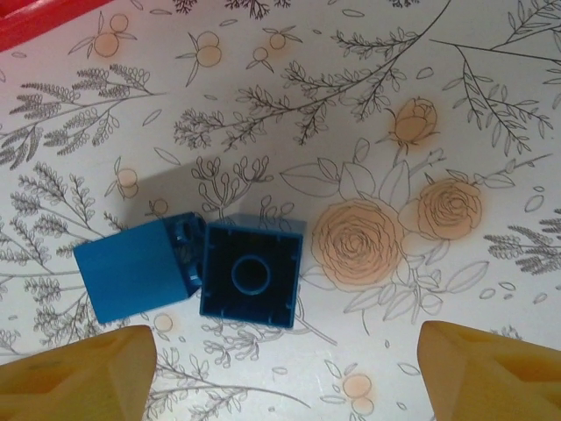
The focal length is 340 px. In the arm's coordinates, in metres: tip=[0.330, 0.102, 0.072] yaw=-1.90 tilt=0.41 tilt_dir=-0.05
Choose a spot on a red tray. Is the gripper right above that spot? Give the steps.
Red tray: pixel (26, 19)
Spot straight below the gripper: (293, 316)
Gap right in the picture ≈ -0.095 m
Gap up in the picture ≈ 0.105 m
Picture right, in the arm's axes = (cos(yaw), sin(yaw)) = (cos(-1.90), sin(-1.90)) = (-0.323, -0.946)
Picture up, in the arm's axes = (-sin(yaw), cos(yaw)) = (0.946, -0.323)
Move = gap right · picture right + gap up · picture up = -0.095 · (-0.323, -0.946) + 0.105 · (0.946, -0.323) = (0.130, 0.056) m
New position = tip + move = (0.330, 0.102) + (0.130, 0.056) = (0.460, 0.158) m
Distance to move = √(0.130² + 0.056²) = 0.142 m
Lined up (within 0.02 m)? 0.142 ≥ 0.02, so no
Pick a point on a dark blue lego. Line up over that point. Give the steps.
Dark blue lego: pixel (252, 252)
Spot straight below the gripper: (293, 316)
Gap right in the picture ≈ -0.014 m
Gap up in the picture ≈ 0.022 m
Picture right, in the arm's axes = (cos(yaw), sin(yaw)) = (cos(-1.90), sin(-1.90)) = (-0.323, -0.946)
Picture up, in the arm's axes = (-sin(yaw), cos(yaw)) = (0.946, -0.323)
Move = gap right · picture right + gap up · picture up = -0.014 · (-0.323, -0.946) + 0.022 · (0.946, -0.323) = (0.025, 0.006) m
New position = tip + move = (0.330, 0.102) + (0.025, 0.006) = (0.355, 0.108) m
Distance to move = √(0.025² + 0.006²) = 0.026 m
Lined up to begin with (within 0.02 m)? 0.026 ≥ 0.02, so no
